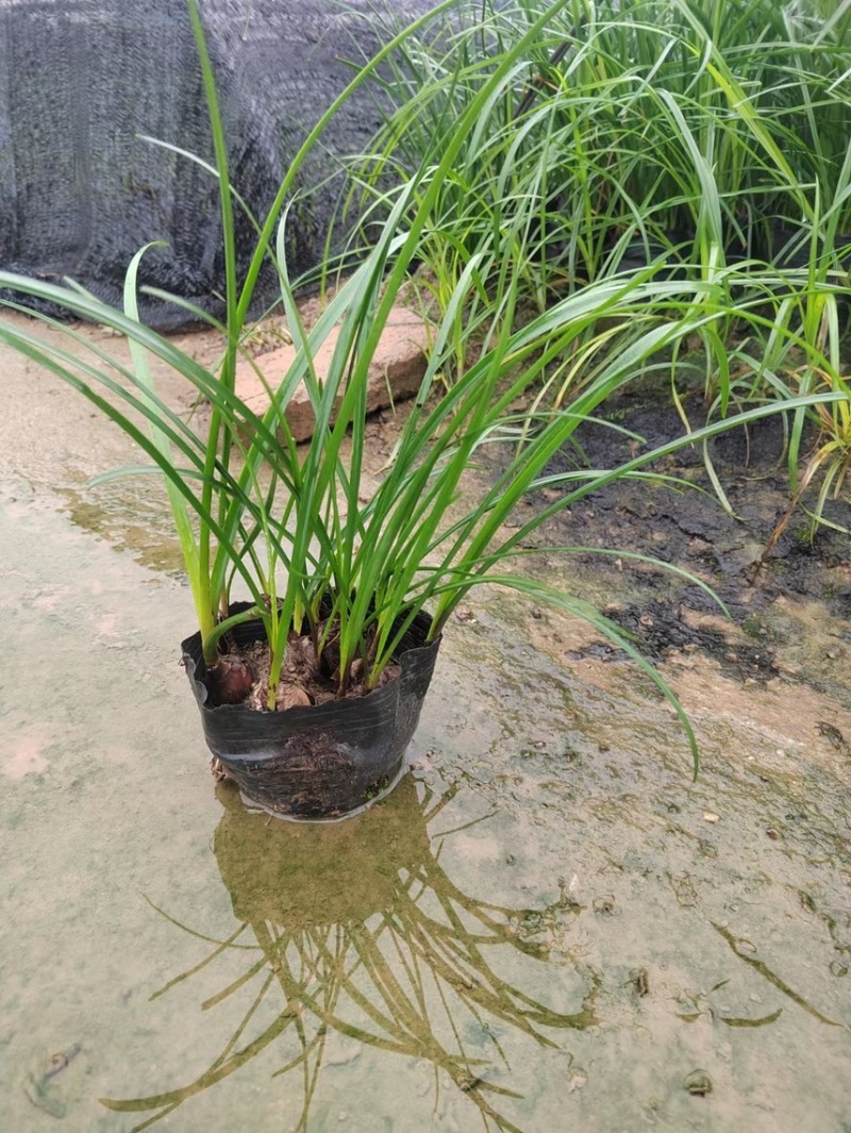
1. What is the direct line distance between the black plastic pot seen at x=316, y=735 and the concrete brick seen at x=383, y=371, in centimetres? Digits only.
56.0
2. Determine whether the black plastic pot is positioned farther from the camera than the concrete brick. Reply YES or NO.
NO.
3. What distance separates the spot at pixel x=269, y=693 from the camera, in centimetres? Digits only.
81.2
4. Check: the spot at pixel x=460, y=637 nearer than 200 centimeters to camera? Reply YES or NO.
YES.
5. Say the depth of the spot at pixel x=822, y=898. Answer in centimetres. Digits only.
79.1
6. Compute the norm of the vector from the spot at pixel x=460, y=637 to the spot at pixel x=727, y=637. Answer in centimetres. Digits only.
18.9
